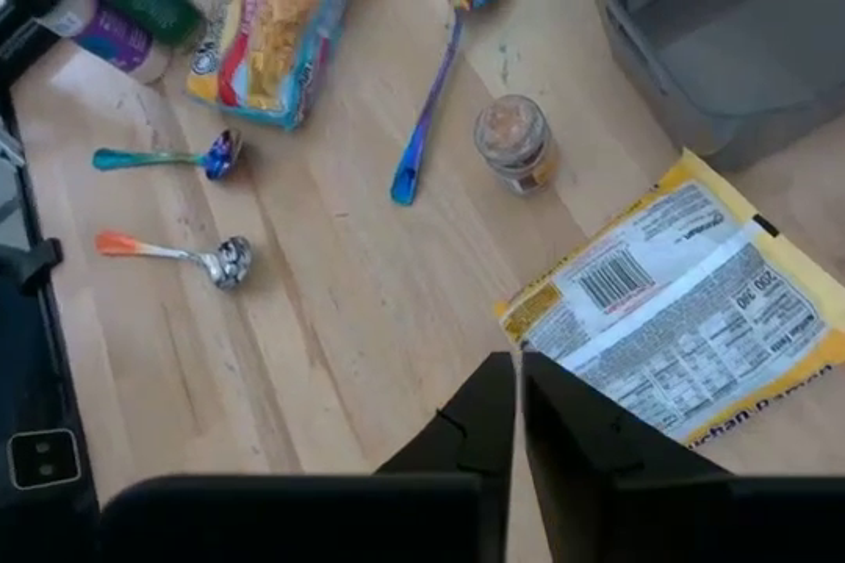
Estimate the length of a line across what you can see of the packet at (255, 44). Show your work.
Real size ≈ 9.5 cm
Edge pixels: (207, 29), (325, 68)
Apparent size = √((325 - 207)² + (68 - 29)²) = 124 px
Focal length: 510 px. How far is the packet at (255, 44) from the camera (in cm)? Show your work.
Depth = focal length · real size / apparent size = 510 · 9.5 / 124 = 39.1 cm
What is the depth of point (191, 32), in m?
0.440
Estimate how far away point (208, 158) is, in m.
0.406
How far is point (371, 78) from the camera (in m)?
0.375
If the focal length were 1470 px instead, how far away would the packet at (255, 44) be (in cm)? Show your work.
Depth = focal length · real size / apparent size = 1470 · 9.5 / 124 = 112.6 cm
